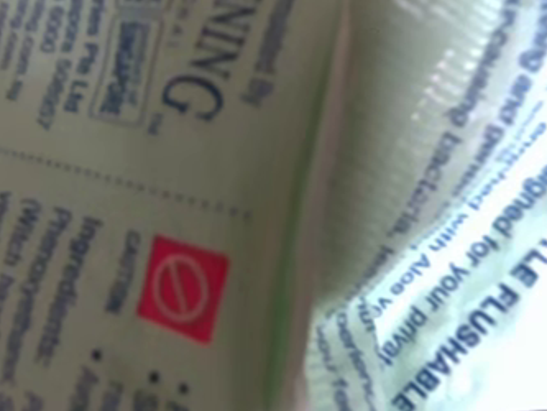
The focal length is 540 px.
Where along the depth axis is the spot at (x=91, y=383), counting from the camera? No need to be exact. Write numbers in words.
=> six centimetres
How far away from the viewer does the spot at (x=112, y=380) sit? No need to be exact. Write numbers in words.
=> six centimetres
How far back from the lens is the spot at (x=63, y=410)? No need to be exact. Write numbers in words.
=> six centimetres
What distance is the spot at (x=43, y=372) from the camera at? No need to be exact. Write numbers in words.
=> six centimetres
